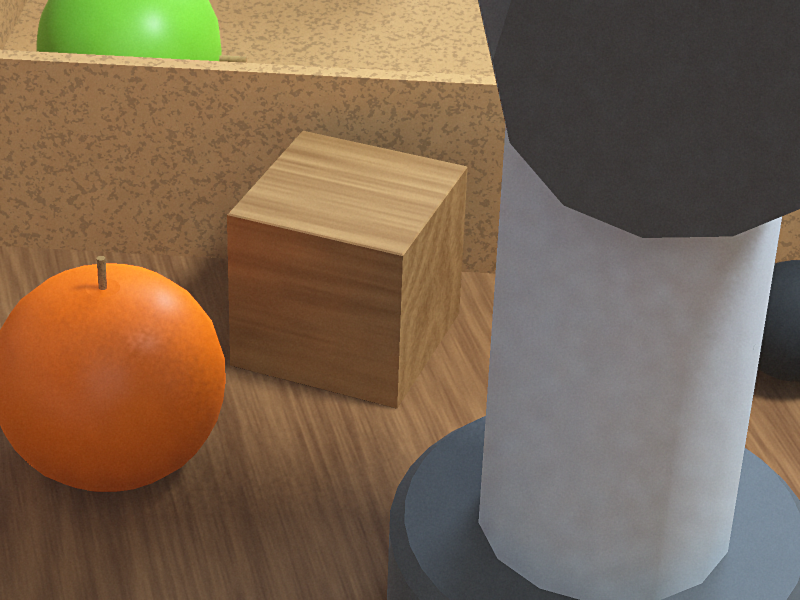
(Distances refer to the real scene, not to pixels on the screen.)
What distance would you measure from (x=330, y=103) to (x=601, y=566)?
225 millimetres

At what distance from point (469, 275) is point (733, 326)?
237mm

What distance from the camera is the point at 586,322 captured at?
464 millimetres

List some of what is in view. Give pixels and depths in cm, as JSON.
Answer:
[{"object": "block", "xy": [346, 267], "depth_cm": 61.1}]

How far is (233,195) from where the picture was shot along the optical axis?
2.261ft

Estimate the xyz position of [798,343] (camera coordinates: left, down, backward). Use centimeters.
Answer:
(-12.7, 1.4, -62.8)

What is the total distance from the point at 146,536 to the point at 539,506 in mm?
136

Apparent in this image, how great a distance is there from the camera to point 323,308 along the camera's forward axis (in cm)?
62.2

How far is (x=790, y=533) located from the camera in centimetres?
53.4

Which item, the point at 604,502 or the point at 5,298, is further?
the point at 5,298

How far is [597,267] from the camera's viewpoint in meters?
0.455

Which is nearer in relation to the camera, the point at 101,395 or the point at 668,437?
the point at 668,437

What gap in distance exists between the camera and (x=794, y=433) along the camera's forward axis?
629 millimetres

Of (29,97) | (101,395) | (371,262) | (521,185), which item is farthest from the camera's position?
(29,97)

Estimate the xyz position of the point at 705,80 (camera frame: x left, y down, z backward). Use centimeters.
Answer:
(-6.3, -4.5, -40.9)

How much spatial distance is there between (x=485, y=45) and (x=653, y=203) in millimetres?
428

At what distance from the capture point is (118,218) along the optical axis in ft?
2.287

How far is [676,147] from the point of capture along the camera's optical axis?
0.417 metres
